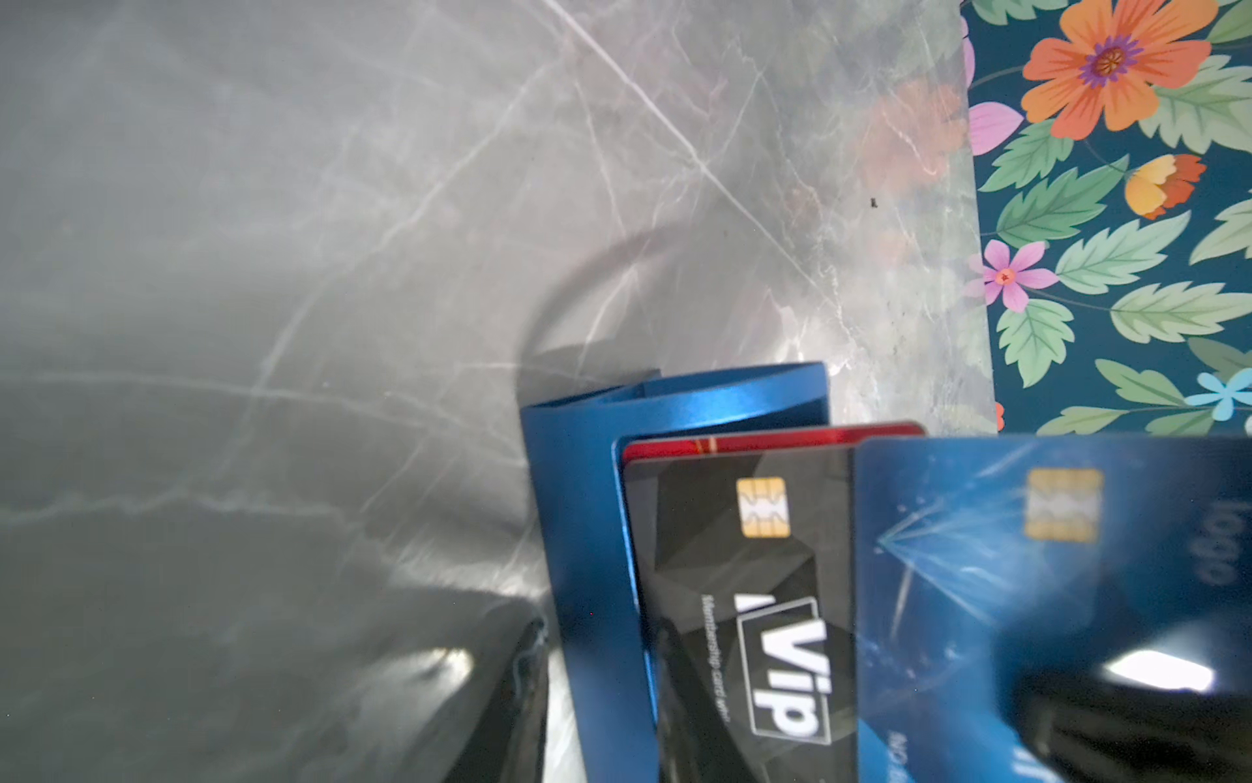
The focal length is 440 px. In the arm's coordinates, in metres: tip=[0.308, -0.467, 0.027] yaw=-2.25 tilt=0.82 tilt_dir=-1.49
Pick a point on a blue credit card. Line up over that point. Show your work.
Blue credit card: pixel (1045, 552)
Where the gripper would land: (611, 639)
Error right in the image ≈ 0.032 m
Error up in the image ≈ 0.026 m
Image right, in the arm's axes = (cos(yaw), sin(yaw)) = (cos(-2.25), sin(-2.25)) = (-0.628, -0.778)
Image up, in the arm's axes = (-sin(yaw), cos(yaw)) = (0.778, -0.628)
Move = error right * image right + error up * image up = 0.032 * (-0.628, -0.778) + 0.026 * (0.778, -0.628) = (0.000, -0.041) m
New position = tip + move = (0.308, -0.467) + (0.000, -0.041) = (0.308, -0.508) m
Distance to move = sqrt(0.000^2 + (-0.041)^2) = 0.041 m
Lined up already (within 0.02 m)? 0.041 >= 0.02, so no
